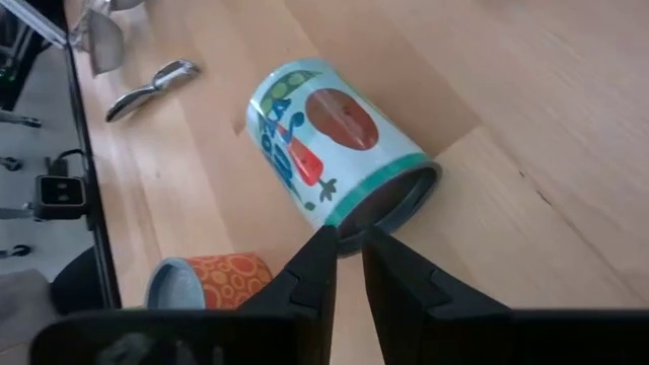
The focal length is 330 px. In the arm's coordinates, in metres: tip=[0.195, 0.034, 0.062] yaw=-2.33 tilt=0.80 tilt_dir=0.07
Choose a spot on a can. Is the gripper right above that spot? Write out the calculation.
Can: at (359, 176)
Going straight down, the gripper lands at: (432, 236)
Offset right in the image ≈ -0.006 m
Offset up in the image ≈ 0.022 m
Image right, in the arm's axes = (cos(yaw), sin(yaw)) = (cos(-2.33), sin(-2.33)) = (-0.688, -0.725)
Image up, in the arm's axes = (-sin(yaw), cos(yaw)) = (0.725, -0.688)
Move = offset right · image right + offset up · image up = -0.006 · (-0.688, -0.725) + 0.022 · (0.725, -0.688) = (0.020, -0.011) m
Goal = tip + move = (0.195, 0.034) + (0.020, -0.011) = (0.215, 0.023) m
Length of the move = √(0.020² + (-0.011)²) = 0.023 m
Lined up (within 0.02 m)? 0.023 ≥ 0.02, so no
